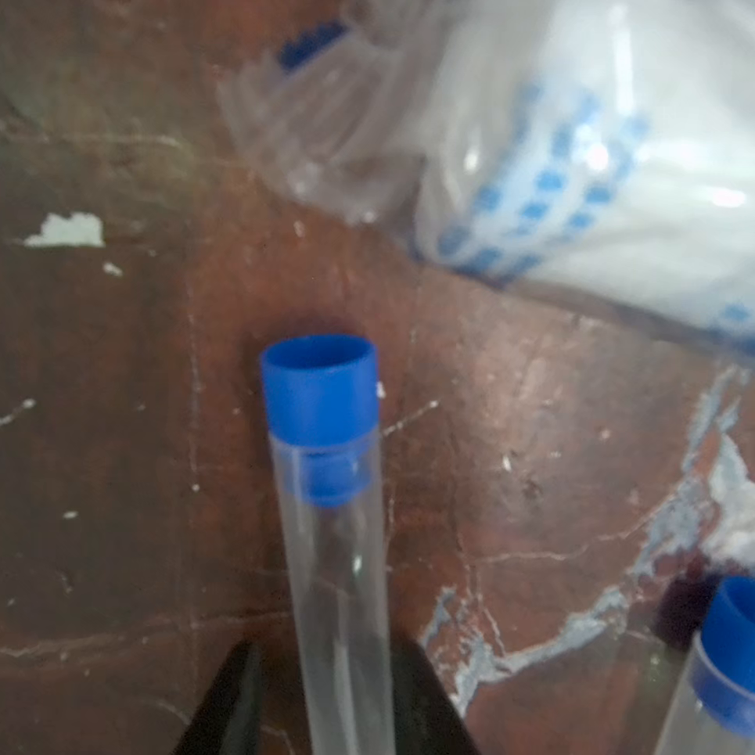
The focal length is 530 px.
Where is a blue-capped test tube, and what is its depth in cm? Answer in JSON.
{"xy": [323, 576], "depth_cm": 8.3}
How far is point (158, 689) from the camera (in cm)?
10.1
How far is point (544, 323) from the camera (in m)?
0.077
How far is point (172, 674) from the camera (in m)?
0.100
